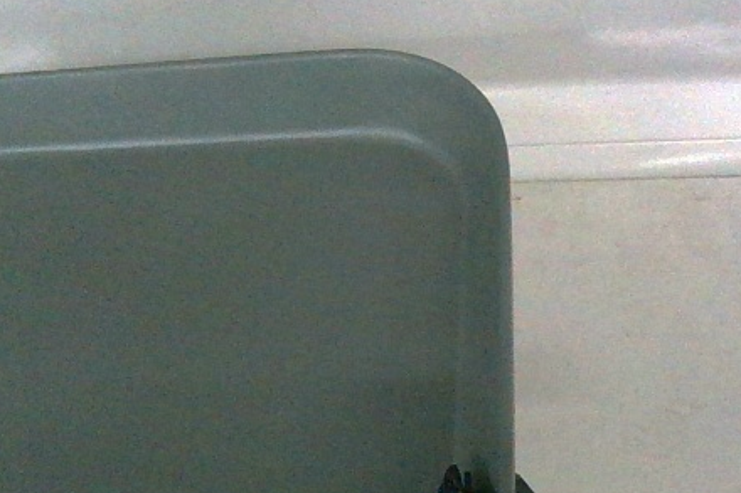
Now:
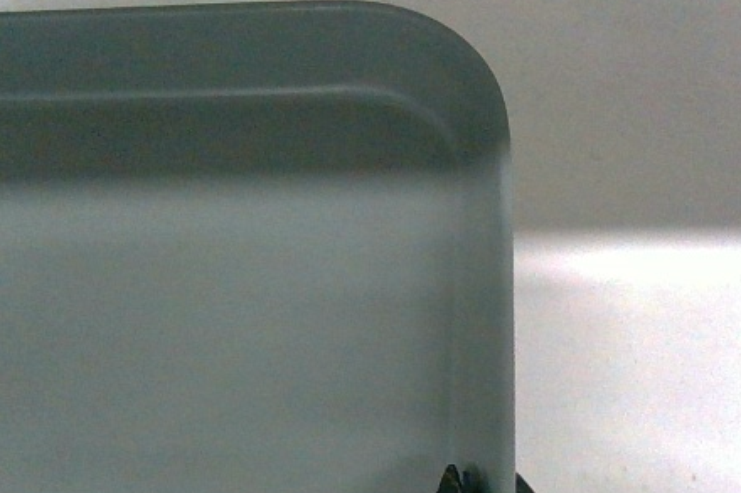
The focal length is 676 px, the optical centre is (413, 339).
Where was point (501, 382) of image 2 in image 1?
moved
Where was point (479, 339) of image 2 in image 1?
moved
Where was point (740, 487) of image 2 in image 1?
out of view
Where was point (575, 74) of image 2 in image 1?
[610, 428]
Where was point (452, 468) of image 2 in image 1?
on the gripper
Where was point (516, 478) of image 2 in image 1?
on the gripper
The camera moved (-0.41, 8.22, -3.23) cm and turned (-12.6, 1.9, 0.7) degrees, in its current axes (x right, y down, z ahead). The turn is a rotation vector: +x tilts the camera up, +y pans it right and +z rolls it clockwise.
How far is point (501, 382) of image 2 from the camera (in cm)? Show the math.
Match in image 1: it moved, so can't triangulate
Estimated depth ≈ 10.6 cm
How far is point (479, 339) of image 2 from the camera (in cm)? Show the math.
Match in image 1: it moved, so can't triangulate
Estimated depth ≈ 11.0 cm
